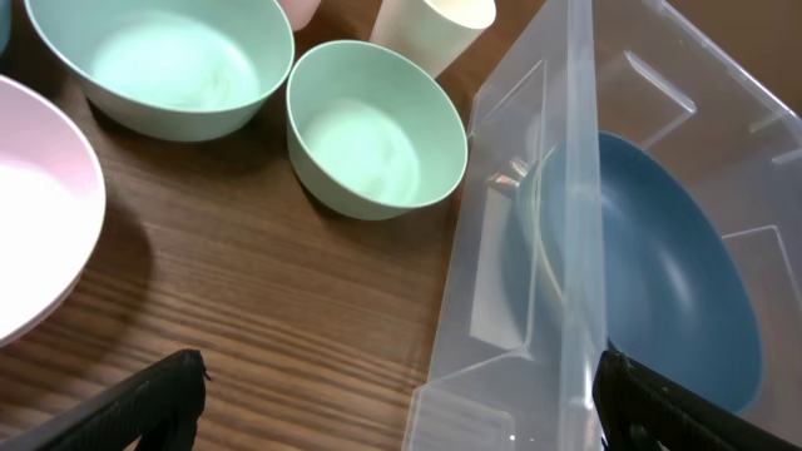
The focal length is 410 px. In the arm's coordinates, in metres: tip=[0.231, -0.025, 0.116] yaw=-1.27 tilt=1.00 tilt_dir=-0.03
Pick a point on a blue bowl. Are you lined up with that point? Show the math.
Blue bowl: pixel (681, 313)
Where the gripper would land if lowered straight down: (279, 400)
Gap right in the picture: about 0.300 m
Gap up in the picture: about 0.071 m
Picture right, in the arm's axes = (cos(yaw), sin(yaw)) = (cos(-1.27), sin(-1.27)) = (0.296, -0.955)
Picture up, in the arm's axes = (-sin(yaw), cos(yaw)) = (0.955, 0.296)
Move = gap right * picture right + gap up * picture up = 0.300 * (0.296, -0.955) + 0.071 * (0.955, 0.296) = (0.157, -0.265) m
Target = tip + move = (0.231, -0.025) + (0.157, -0.265) = (0.388, -0.290) m
Length of the move = sqrt(0.157^2 + (-0.265)^2) = 0.308 m
Lined up (within 0.02 m)? 0.308 >= 0.02, so no
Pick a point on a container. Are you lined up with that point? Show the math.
Container: pixel (610, 68)
Where the gripper would land if lowered straight down: (279, 400)
Gap right in the picture: about 0.220 m
Gap up in the picture: about 0.260 m
Picture right, in the arm's axes = (cos(yaw), sin(yaw)) = (cos(-1.27), sin(-1.27)) = (0.296, -0.955)
Picture up, in the arm's axes = (-sin(yaw), cos(yaw)) = (0.955, 0.296)
Move = gap right * picture right + gap up * picture up = 0.220 * (0.296, -0.955) + 0.260 * (0.955, 0.296) = (0.313, -0.133) m
Target = tip + move = (0.231, -0.025) + (0.313, -0.133) = (0.544, -0.158) m
Length of the move = sqrt(0.313^2 + (-0.133)^2) = 0.340 m
Lined up (within 0.02 m)? 0.340 >= 0.02, so no
